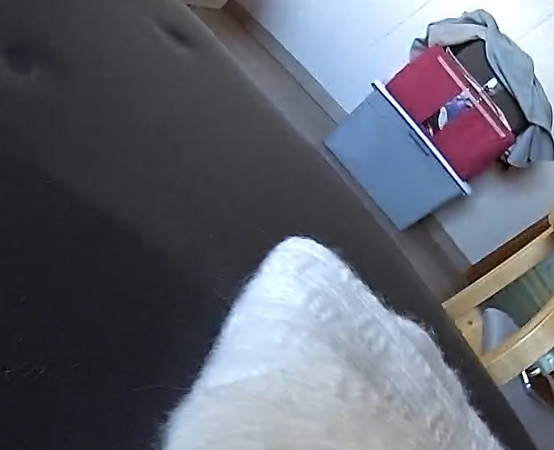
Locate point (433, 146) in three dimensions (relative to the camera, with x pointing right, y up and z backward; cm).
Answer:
(59.2, 32.0, -189.5)

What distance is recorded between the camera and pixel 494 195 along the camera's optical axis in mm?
2279

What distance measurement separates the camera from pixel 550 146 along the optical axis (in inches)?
70.12

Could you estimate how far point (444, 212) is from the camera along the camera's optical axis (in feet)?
7.821

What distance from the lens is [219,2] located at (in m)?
1.789

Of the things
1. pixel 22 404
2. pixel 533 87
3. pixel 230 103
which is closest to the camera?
pixel 22 404

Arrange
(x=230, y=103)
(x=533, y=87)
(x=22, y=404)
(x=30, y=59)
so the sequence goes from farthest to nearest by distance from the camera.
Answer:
(x=533, y=87) > (x=230, y=103) > (x=30, y=59) > (x=22, y=404)

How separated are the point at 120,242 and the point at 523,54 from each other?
2.019 m

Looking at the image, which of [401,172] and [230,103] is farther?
[401,172]

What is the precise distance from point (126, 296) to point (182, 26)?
0.837 ft

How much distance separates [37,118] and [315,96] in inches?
91.02

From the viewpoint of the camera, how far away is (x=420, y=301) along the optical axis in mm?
322

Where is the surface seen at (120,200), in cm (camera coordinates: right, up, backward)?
(-6.0, 1.1, -18.9)

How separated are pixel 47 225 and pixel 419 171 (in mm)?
1948

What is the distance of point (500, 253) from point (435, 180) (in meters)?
0.664

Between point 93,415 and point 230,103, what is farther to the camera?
point 230,103

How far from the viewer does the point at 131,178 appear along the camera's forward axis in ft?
0.660

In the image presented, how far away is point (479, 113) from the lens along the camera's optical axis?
1.814 m

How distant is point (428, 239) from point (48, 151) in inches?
89.67

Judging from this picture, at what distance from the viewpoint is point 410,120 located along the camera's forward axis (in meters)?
1.903

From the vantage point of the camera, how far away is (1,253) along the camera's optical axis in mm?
137

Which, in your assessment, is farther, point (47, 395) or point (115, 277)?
point (115, 277)

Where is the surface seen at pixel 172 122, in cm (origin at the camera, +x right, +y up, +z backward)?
(-5.3, 5.3, -25.3)
